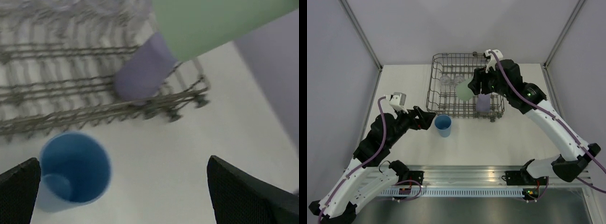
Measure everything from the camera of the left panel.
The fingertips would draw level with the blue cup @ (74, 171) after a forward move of 13.2 cm.
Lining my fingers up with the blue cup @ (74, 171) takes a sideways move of 7.0 cm to the left.
